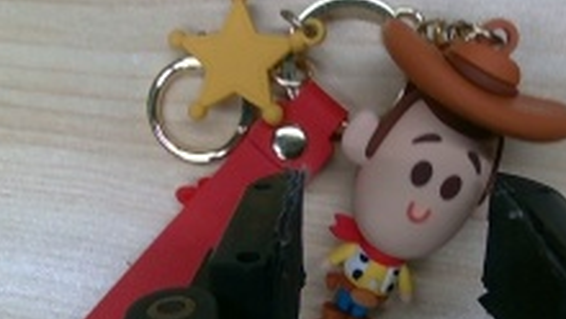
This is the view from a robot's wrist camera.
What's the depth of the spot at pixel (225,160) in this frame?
130mm

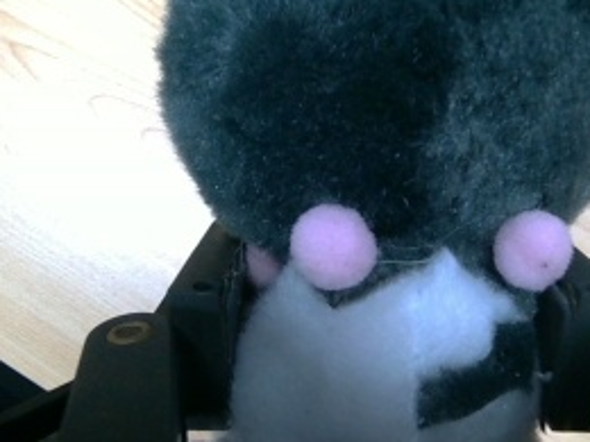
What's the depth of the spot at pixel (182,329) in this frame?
75mm

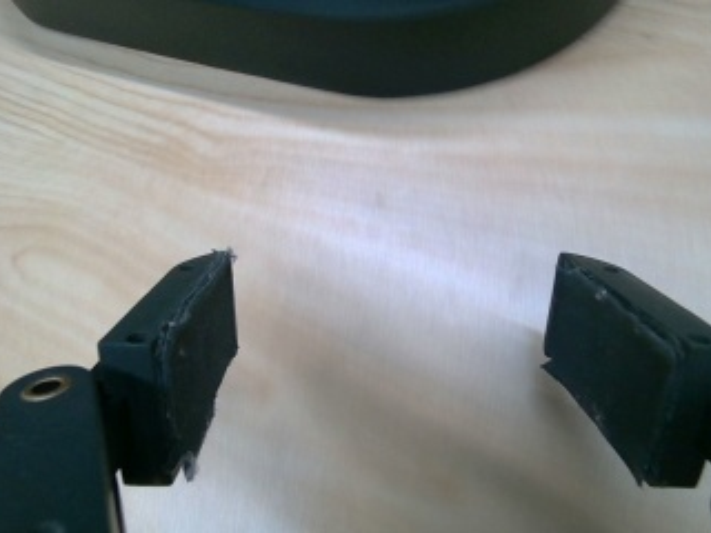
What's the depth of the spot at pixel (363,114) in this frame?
154mm

